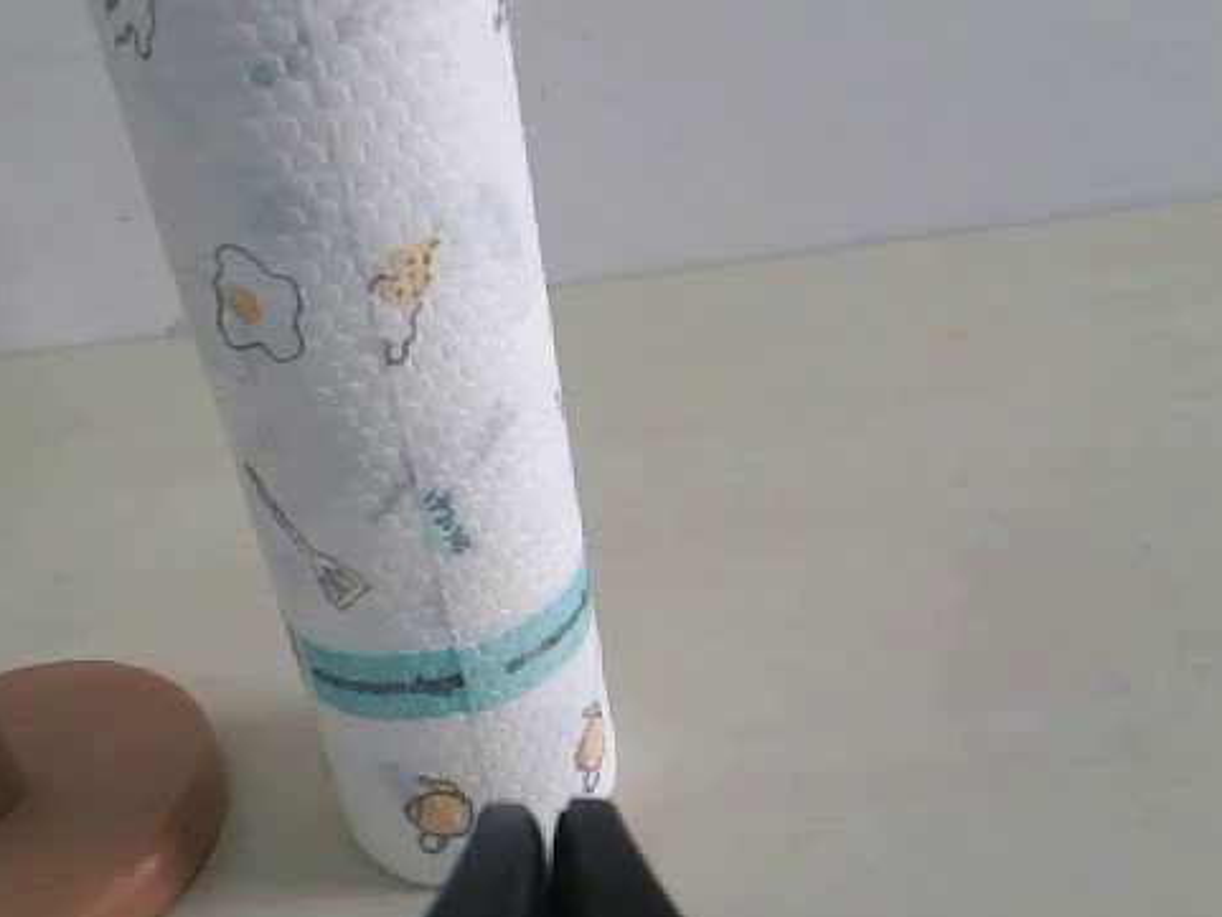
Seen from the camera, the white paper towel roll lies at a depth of 24.0 centimetres.
